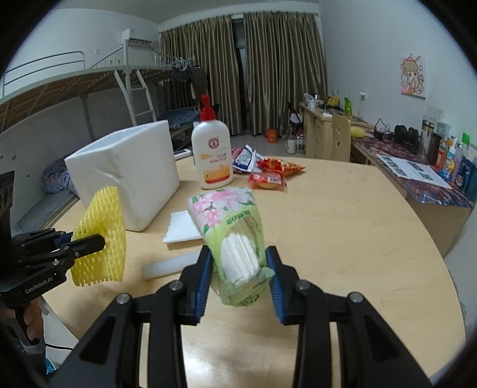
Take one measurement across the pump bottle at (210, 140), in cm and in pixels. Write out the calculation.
Physical size: about 7.6 cm
Opposite edges: (191, 142), (230, 138)
Size in the image = sqrt((230 - 191)^2 + (142 - 138)^2) = 39 px
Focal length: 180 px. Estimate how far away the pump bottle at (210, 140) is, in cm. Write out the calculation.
Distance = focal length * physical size / size in the image = 180 * 7.6 / 39 = 35.1 cm
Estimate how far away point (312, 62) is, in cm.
238.9
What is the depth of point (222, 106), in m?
3.241
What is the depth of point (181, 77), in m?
2.197
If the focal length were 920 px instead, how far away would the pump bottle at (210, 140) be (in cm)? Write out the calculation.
Distance = focal length * physical size / size in the image = 920 * 7.6 / 39 = 179.3 cm
